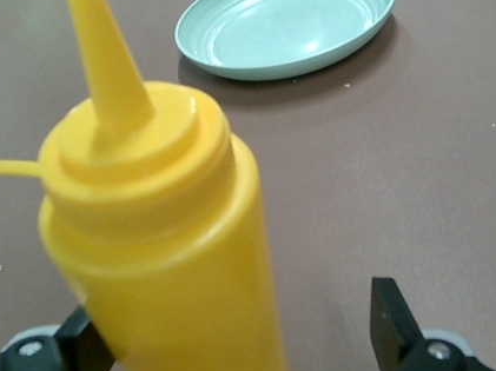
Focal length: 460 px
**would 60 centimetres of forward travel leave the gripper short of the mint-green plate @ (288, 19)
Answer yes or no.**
no

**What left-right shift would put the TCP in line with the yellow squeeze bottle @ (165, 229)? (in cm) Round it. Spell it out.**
one centimetre left

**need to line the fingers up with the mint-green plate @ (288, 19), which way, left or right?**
right

